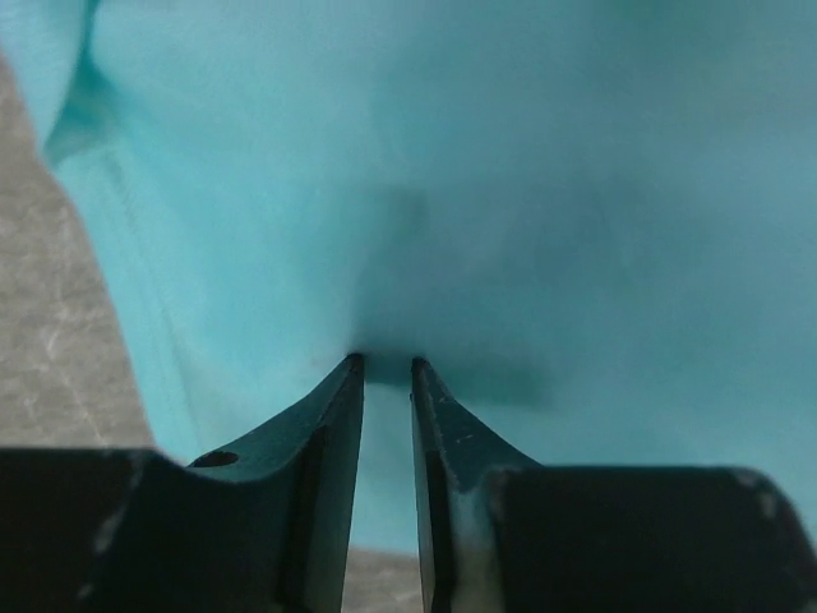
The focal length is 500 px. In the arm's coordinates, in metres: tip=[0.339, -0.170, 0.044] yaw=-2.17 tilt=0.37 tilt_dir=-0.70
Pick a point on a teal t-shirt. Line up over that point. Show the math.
Teal t-shirt: pixel (545, 197)
Where the gripper would land: (387, 349)
Gap right in the picture ≈ 0.044 m
Gap up in the picture ≈ 0.048 m
Picture right, in the arm's axes = (cos(yaw), sin(yaw)) = (cos(-2.17), sin(-2.17)) = (-0.564, -0.826)
Picture up, in the arm's axes = (-sin(yaw), cos(yaw)) = (0.826, -0.564)
Move = gap right · picture right + gap up · picture up = 0.044 · (-0.564, -0.826) + 0.048 · (0.826, -0.564) = (0.015, -0.063) m
New position = tip + move = (0.339, -0.170) + (0.015, -0.063) = (0.354, -0.233) m
Length of the move = √(0.015² + (-0.063)²) = 0.065 m
Lined up to begin with (within 0.02 m)? 0.065 ≥ 0.02, so no
